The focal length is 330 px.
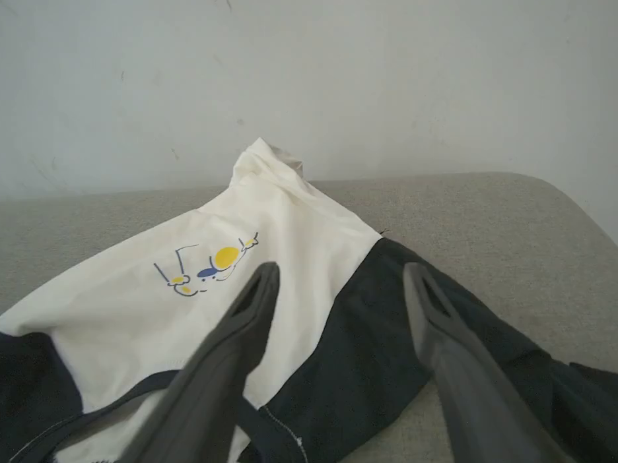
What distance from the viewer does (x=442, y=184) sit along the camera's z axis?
0.408 meters

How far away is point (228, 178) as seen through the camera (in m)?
0.591

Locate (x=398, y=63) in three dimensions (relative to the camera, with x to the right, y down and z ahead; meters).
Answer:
(0.123, -0.232, 0.436)

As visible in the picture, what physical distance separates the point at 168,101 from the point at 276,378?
457mm

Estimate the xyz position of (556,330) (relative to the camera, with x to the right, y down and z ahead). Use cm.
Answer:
(18.6, 7.5, 22.5)

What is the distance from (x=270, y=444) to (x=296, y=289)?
10.8 centimetres

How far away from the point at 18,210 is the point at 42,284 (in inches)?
8.55

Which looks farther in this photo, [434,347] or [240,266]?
[240,266]

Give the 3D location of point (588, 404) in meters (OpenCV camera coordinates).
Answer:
(0.157, 0.098, 0.164)

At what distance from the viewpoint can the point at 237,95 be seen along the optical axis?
0.491 m

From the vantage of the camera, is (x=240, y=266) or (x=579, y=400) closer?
(x=579, y=400)

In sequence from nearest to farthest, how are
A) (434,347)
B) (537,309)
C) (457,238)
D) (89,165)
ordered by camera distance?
(434,347) < (537,309) < (457,238) < (89,165)

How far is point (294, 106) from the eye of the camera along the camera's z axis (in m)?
0.494

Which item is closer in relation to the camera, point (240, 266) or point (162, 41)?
point (240, 266)

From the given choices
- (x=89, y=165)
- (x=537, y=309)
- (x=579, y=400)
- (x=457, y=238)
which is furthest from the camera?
(x=89, y=165)

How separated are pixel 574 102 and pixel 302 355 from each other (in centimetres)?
52.9

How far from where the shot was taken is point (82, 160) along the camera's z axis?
59.6cm

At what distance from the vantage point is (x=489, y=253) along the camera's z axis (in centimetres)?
29.2

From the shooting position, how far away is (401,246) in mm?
291

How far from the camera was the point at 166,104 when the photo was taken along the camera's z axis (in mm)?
513

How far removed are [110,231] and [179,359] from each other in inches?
8.17

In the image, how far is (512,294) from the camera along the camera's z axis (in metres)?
0.253

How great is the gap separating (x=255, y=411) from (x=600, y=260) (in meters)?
0.331
